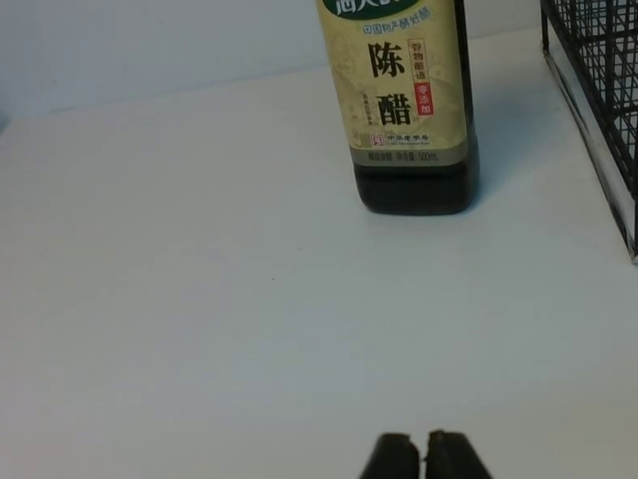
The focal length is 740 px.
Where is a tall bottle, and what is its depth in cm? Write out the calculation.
Position in the image: (397, 39)
Opposite edges: (341, 111), (471, 98)
Span in pixels = sqrt((471 - 341)**2 + (111 - 98)**2) = 131 px
Real span ~ 6.0 cm
Depth = focal length * real span / span in pixels = 740 * 6.0 / 131 = 33.9 cm
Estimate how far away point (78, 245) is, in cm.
41.1
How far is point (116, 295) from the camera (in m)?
0.375
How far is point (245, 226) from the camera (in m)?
0.399
